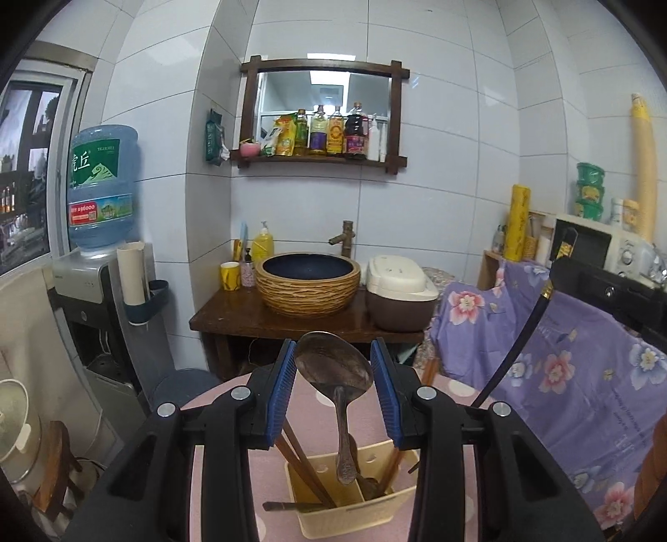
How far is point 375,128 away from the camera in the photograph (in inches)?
36.51

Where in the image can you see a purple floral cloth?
(562, 375)

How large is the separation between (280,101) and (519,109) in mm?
1301

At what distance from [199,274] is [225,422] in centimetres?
91.1

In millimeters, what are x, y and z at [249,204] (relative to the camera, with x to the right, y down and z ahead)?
(-387, -347, 1095)

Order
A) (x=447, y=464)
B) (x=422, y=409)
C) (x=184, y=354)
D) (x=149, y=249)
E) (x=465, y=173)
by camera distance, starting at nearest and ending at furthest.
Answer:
1. (x=447, y=464)
2. (x=422, y=409)
3. (x=149, y=249)
4. (x=184, y=354)
5. (x=465, y=173)

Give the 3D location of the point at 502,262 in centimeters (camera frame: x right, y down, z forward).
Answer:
(78.2, -7.8, 100.7)

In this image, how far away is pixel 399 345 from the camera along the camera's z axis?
0.862 m

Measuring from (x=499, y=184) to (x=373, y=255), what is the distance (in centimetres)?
79.9

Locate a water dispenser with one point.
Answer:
[99, 259]

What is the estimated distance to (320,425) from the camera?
434mm

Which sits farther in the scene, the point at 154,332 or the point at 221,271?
the point at 221,271

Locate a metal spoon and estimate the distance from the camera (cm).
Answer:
(333, 370), 11.1 cm

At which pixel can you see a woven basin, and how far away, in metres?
(306, 287), 0.766 metres

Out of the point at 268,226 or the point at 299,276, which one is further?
the point at 268,226

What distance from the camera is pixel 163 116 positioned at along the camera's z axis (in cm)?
58.7

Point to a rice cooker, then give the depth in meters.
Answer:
(399, 296), 0.719 meters

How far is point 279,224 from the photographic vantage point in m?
1.130

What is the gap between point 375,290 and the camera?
75.5cm

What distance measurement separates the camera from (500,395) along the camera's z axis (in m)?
0.692

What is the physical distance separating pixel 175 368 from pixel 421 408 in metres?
1.152

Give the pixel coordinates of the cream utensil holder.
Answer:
[354,517]

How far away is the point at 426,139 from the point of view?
3.316ft
